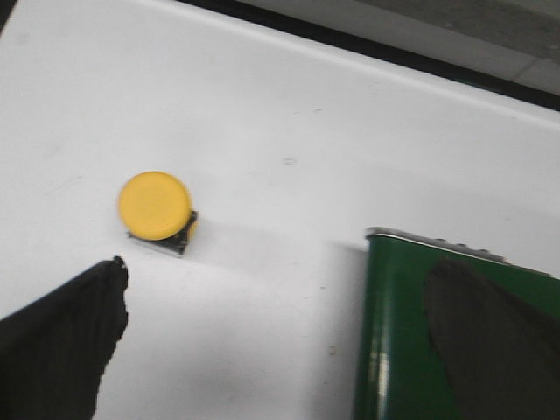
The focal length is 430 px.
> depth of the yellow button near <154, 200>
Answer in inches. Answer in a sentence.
In this image, the depth of the yellow button near <154, 200> is roughly 9.1 inches.
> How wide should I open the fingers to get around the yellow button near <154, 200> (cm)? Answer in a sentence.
The breadth of the yellow button near <154, 200> is about 3.7 centimetres.
